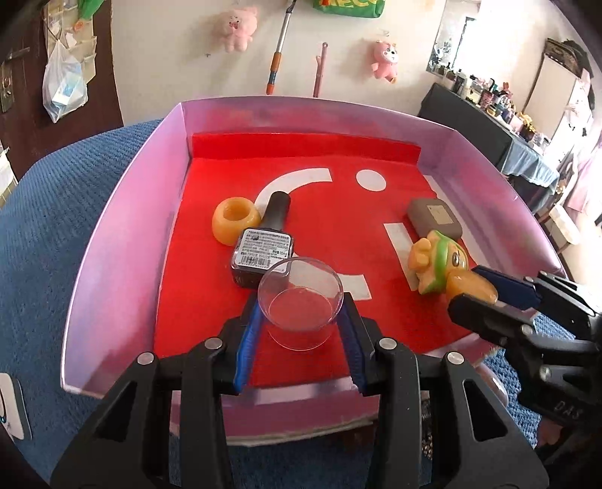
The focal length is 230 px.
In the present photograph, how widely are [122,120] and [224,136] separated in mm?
1297

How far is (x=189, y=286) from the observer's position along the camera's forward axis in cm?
13.2

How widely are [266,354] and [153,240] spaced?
3.89 inches

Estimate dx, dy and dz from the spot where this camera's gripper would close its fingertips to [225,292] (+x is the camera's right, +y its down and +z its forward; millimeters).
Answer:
(-44, -3, 4)

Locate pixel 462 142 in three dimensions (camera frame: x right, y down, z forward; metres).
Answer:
(0.198, -0.118, 0.212)

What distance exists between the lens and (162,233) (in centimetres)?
14.3

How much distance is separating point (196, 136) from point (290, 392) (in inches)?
8.69

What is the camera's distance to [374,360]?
2.80 inches

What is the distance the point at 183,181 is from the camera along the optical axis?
19.1 centimetres

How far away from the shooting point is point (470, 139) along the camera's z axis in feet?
2.92

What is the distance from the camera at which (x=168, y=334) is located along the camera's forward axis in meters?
0.11

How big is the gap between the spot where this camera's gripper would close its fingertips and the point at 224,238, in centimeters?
6.4

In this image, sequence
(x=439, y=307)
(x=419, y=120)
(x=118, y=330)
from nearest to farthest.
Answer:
1. (x=118, y=330)
2. (x=439, y=307)
3. (x=419, y=120)

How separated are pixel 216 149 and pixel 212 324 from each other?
165 millimetres

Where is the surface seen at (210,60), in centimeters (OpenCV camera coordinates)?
(-42.8, -86.9, 81.2)

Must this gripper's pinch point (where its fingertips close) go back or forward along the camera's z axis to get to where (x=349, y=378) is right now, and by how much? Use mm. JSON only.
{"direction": "back", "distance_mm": 19}

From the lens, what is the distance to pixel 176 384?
0.201ft

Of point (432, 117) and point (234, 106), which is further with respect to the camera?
point (432, 117)

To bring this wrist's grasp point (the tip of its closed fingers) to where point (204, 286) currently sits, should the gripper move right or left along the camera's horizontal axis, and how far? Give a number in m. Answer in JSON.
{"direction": "left", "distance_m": 0.058}

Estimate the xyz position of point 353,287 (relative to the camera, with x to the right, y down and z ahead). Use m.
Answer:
(0.036, 0.031, 0.149)

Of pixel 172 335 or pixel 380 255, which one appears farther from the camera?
pixel 380 255

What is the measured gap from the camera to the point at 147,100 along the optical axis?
2.872 feet

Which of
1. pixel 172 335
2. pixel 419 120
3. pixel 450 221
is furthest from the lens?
pixel 419 120

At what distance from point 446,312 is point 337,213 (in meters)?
0.12

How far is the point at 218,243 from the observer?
156 mm

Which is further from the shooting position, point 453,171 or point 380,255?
point 453,171

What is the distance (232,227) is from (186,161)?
10.8 cm
